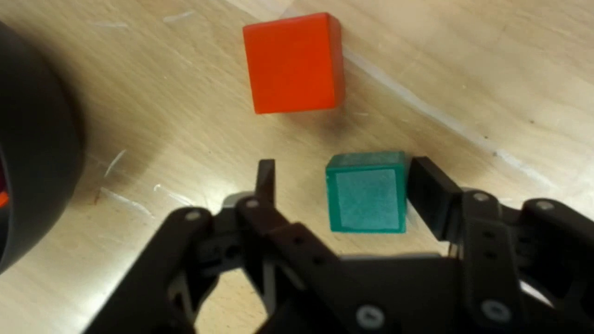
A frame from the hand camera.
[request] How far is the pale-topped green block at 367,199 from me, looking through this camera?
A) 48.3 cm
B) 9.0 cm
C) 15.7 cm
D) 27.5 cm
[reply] C
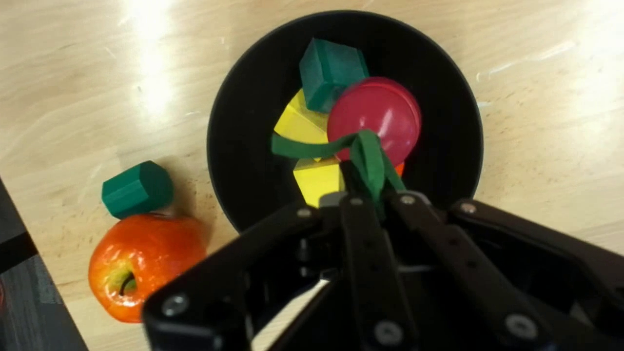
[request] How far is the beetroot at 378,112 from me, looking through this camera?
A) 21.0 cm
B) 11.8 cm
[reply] A
